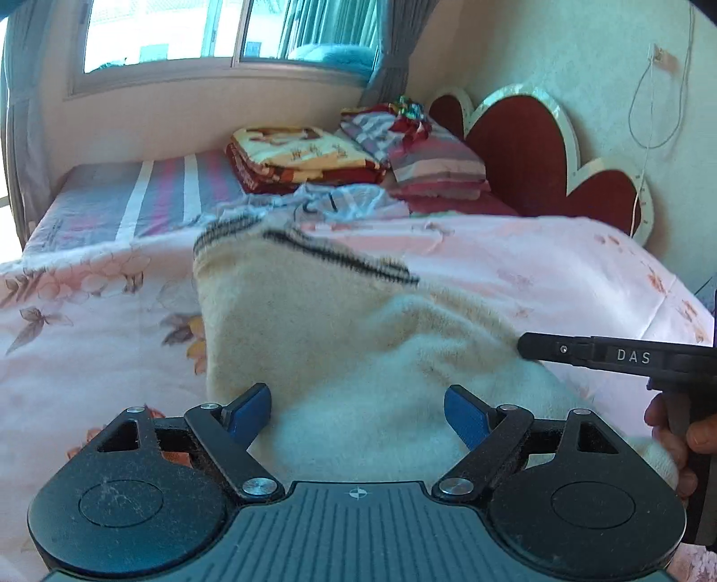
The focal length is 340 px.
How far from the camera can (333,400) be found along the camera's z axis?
137 millimetres

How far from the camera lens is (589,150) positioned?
1.039 m

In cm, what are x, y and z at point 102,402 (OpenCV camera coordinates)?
(-14.4, 5.1, 14.3)

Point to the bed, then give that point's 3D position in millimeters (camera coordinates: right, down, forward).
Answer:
(538, 269), at (230, -53, 383)

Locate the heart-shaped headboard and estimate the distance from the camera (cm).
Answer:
(529, 152), 124.7 cm

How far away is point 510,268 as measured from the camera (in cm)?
36.4

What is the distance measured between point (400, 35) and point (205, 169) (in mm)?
1222

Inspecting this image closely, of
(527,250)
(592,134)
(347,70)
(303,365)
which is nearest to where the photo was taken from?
(303,365)

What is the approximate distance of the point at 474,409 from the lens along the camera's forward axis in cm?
11.2

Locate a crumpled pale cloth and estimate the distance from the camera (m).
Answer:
[341,204], 0.853 m

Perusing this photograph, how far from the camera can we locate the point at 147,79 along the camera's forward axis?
101.3 cm

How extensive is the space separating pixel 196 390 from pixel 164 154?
158.2cm

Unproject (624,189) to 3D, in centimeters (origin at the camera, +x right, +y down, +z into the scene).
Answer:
(100.2, -45.6, 90.2)

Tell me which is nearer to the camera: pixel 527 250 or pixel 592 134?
pixel 527 250

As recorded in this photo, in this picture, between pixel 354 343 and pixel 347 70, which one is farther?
pixel 347 70

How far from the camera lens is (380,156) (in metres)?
1.224

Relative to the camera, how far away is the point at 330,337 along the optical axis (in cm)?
15.5

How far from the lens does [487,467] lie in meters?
0.069

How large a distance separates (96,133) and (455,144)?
63.85 inches

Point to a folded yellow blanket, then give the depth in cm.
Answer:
(300, 157), 106.7 cm

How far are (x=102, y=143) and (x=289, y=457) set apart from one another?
171.1 centimetres

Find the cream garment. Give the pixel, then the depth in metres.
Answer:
(323,323), 0.158 metres
